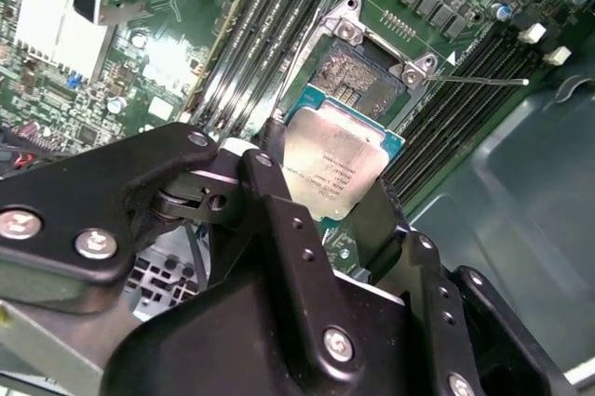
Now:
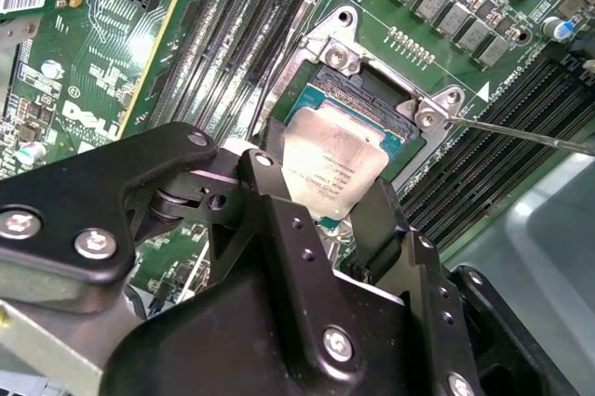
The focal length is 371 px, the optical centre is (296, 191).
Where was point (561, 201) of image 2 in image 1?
[512, 142]
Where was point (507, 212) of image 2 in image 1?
[472, 153]
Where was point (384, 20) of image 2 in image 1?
[379, 5]
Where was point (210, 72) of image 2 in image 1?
[255, 44]
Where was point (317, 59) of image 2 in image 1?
[332, 33]
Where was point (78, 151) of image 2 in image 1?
[151, 104]
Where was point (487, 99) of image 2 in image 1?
[454, 63]
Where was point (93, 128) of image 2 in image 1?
[164, 86]
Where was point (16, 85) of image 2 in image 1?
[111, 53]
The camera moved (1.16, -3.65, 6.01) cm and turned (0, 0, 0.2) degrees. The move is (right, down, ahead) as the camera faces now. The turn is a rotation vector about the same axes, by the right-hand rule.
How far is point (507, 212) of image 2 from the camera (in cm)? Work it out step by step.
Same point in image 1: (472, 153)
Lens distortion: small
Without the rotation = (472, 153) rotated by (0, 0, -0.2) degrees = (472, 152)
Parallax in y = 152 - 212 = -60 px
Pixels from centre = 152 - 191 = -39 px
Depth = (focal length * move down - pixels from centre * move ahead) / parallax = (371 * (-3.65) - (-39) * 6.01) / (-60) = (-1354.15 - (-234.39)) / (-60) = -1119.76 / (-60) = 18.7 cm
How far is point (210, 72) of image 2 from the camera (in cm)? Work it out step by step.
Same point in image 1: (255, 44)
Lens distortion: small
Without the rotation = (255, 44) rotated by (0, 0, -0.2) degrees = (254, 44)
Parallax in x = 254 - 210 = 44 px
Pixels from centre = 254 - 296 = -42 px
Depth = (focal length * move right - pixels from centre * move ahead) / parallax = (371 * 1.16 - (-42) * 6.01) / 44 = (430.36 - (-252.42)) / 44 = 682.78 / 44 = 15.5 cm
